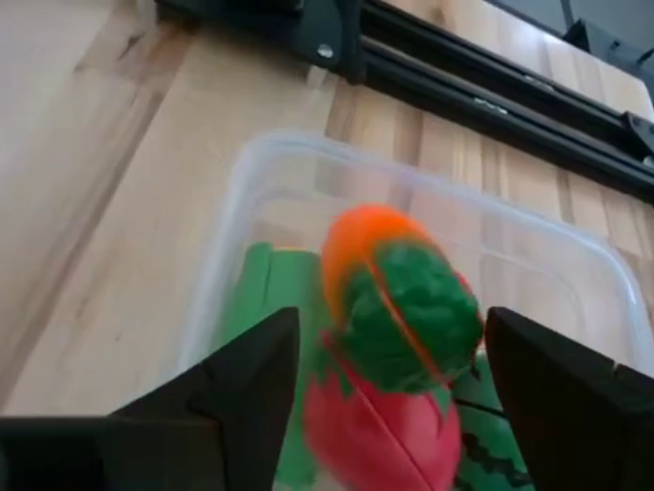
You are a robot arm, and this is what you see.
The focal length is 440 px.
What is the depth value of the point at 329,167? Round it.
Approx. 11 inches
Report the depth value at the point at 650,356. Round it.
Approx. 11 inches
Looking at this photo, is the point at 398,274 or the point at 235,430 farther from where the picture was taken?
The point at 398,274
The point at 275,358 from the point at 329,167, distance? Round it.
Approx. 8 inches
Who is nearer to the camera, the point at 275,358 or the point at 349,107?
The point at 275,358
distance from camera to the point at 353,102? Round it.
Approx. 12 inches
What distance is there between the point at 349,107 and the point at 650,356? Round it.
Approx. 10 inches
